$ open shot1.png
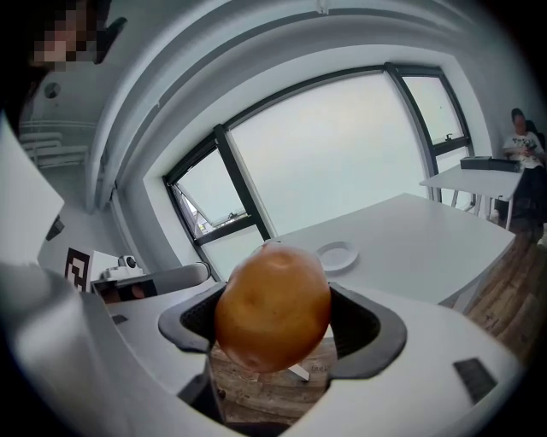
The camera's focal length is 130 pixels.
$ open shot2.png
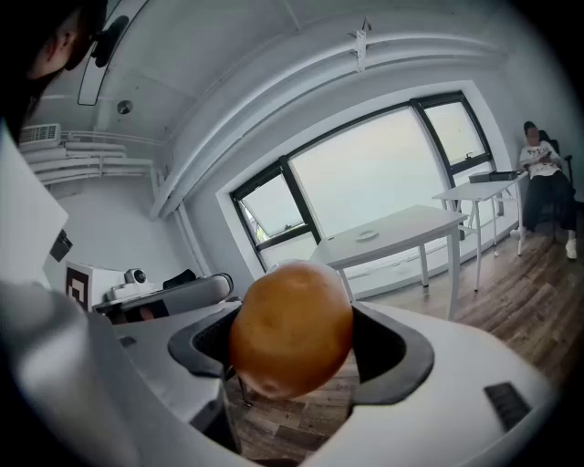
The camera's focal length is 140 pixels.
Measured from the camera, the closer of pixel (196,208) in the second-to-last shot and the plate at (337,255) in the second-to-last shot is the plate at (337,255) in the second-to-last shot.
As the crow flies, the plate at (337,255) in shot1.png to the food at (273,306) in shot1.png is 37.2cm.
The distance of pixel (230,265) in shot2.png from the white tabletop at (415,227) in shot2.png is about 201.8cm.
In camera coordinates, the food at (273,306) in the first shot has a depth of 6.5cm.
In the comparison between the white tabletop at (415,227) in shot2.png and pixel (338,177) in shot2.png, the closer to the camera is the white tabletop at (415,227) in shot2.png.
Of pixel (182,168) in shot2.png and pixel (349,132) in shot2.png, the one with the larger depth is pixel (349,132) in shot2.png.
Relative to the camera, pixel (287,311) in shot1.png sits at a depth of 6.5cm.
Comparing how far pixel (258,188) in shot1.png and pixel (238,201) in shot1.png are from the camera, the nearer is pixel (258,188) in shot1.png.
